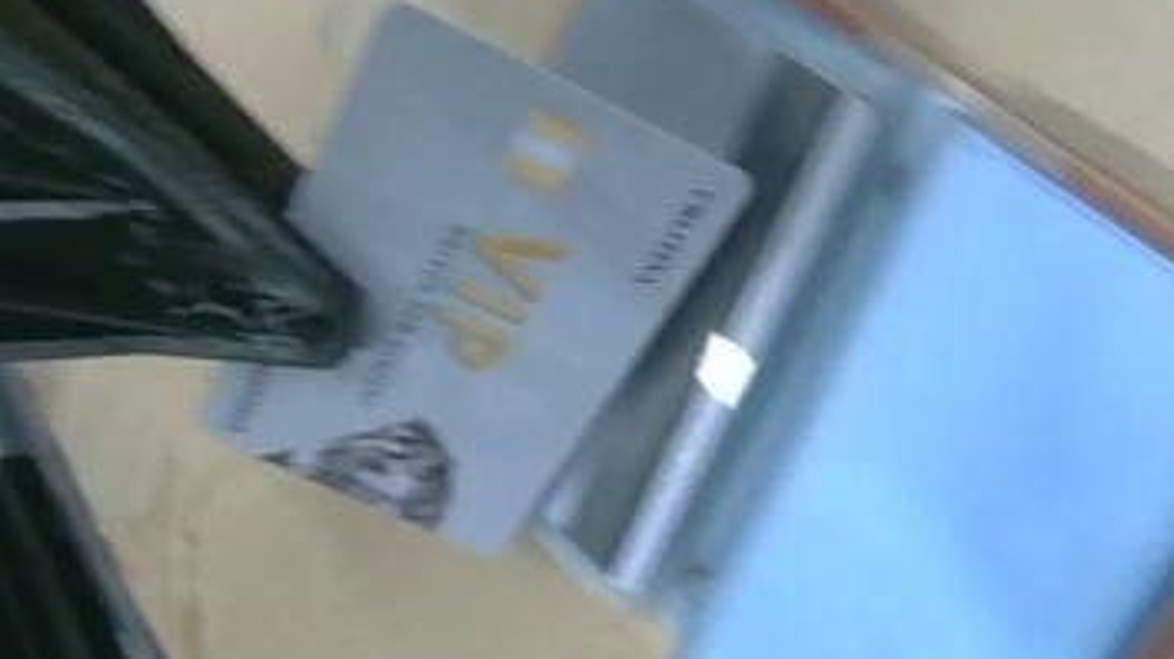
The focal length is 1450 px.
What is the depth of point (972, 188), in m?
0.183
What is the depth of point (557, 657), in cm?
26.6
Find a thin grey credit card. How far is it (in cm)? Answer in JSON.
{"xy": [490, 274], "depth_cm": 20.6}
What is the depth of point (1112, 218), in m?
0.171
